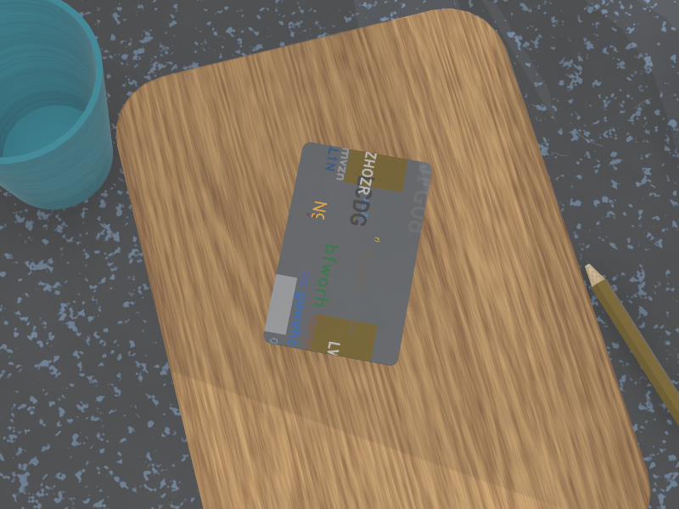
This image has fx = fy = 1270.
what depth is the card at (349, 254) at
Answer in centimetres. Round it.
51 cm.

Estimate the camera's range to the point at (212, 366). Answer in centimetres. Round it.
50 cm.

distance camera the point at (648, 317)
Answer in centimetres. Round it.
65 cm.

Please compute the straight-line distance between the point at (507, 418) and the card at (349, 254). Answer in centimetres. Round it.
9 cm.

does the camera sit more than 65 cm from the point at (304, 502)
No.

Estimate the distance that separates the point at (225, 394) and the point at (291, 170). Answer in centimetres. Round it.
10 cm.

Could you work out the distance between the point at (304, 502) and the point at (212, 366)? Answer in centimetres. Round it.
6 cm.

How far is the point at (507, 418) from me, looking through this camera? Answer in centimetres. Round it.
49 cm.

